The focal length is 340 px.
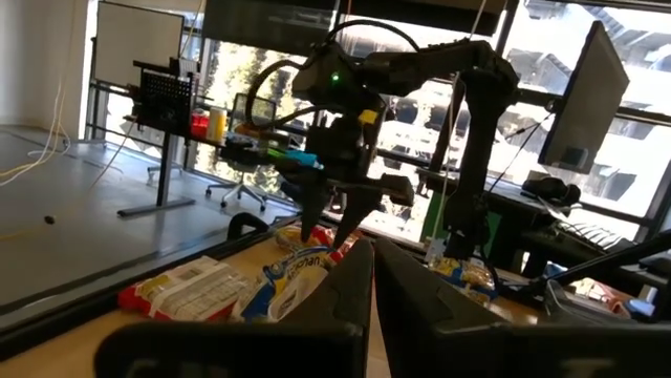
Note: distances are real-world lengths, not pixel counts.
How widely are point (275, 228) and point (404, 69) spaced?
0.380m

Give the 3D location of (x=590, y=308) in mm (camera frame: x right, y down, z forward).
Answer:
(423, 193, 563)

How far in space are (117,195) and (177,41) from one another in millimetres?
1482

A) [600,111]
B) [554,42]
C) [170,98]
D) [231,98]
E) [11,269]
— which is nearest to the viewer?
[600,111]

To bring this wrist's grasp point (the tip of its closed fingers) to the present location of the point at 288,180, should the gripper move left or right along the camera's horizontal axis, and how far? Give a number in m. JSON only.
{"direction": "left", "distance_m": 0.076}

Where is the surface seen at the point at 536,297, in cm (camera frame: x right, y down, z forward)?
(39.2, 20.7, 66.7)

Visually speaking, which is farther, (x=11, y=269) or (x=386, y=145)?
(x=386, y=145)

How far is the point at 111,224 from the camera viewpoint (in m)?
2.393

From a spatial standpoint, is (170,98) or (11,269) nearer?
(11,269)

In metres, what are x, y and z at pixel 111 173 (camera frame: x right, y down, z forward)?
(-2.249, -0.189, 3.338)

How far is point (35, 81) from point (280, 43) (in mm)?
2690

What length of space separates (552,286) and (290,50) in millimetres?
3333

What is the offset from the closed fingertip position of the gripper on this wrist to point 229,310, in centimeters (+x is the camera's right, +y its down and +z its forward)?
(-13.9, 11.9, 28.8)

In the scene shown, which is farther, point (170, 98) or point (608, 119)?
point (170, 98)

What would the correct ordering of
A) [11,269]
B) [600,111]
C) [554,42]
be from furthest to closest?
[554,42] > [11,269] > [600,111]

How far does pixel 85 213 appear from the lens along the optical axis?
2416mm

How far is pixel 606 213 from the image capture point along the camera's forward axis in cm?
303.3

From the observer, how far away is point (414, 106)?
3.199 metres

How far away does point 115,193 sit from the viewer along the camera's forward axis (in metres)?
2.917

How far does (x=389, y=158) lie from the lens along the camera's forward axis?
3.351 m

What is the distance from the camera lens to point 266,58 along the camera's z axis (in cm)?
347.6

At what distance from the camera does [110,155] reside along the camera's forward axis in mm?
3850

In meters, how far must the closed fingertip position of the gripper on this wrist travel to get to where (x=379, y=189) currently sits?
0.322

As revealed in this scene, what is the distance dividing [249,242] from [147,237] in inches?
82.42

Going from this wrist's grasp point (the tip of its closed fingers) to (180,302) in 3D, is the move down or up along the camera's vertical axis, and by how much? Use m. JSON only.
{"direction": "down", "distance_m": 0.104}

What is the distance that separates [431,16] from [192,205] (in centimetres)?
275.2

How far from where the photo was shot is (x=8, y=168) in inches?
109.52
